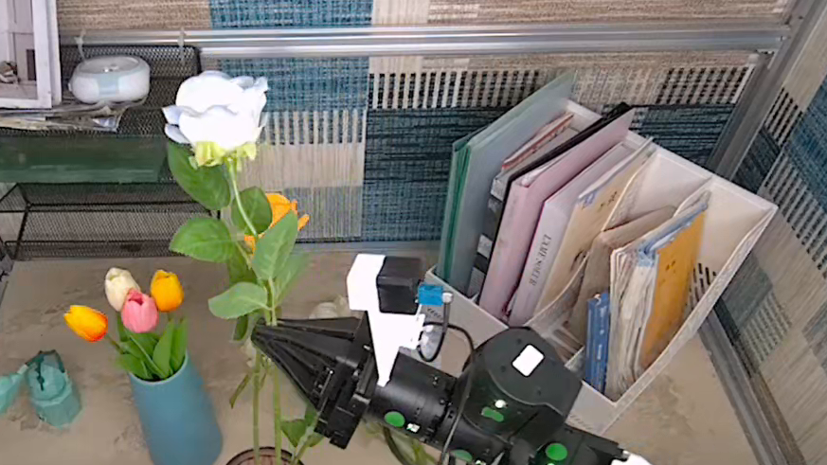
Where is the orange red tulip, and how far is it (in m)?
(91, 324), 0.743 m
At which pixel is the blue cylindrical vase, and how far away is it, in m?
(173, 404), 0.813 m
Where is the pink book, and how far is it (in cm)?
(513, 243), 93.4 cm
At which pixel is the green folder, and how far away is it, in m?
(459, 241), 1.010 m
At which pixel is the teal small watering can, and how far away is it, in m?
(43, 385), 0.955 m
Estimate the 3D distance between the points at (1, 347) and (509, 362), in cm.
88.7
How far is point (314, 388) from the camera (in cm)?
55.4
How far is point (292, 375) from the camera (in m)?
0.558
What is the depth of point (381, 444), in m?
0.989
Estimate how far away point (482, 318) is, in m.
1.027
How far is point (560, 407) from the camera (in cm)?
46.1
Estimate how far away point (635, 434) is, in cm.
101.0
